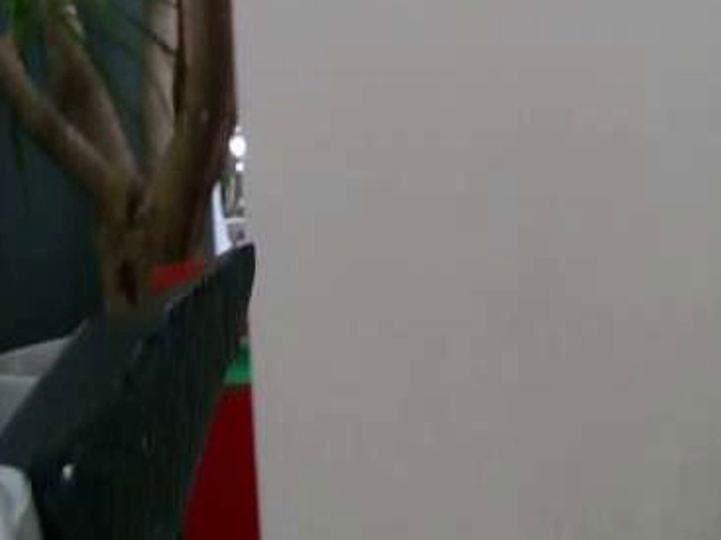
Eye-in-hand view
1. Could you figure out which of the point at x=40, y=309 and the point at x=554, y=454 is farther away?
the point at x=40, y=309
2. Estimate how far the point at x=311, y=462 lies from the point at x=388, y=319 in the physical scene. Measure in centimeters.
roughly 11 cm
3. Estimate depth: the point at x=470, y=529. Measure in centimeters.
roughly 48 cm
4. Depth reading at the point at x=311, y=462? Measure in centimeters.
roughly 52 cm
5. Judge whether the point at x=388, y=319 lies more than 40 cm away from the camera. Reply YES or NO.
YES
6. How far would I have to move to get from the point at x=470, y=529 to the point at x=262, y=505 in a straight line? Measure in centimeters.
roughly 17 cm
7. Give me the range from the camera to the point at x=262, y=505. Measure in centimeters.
roughly 54 cm
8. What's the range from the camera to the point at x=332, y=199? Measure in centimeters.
roughly 51 cm
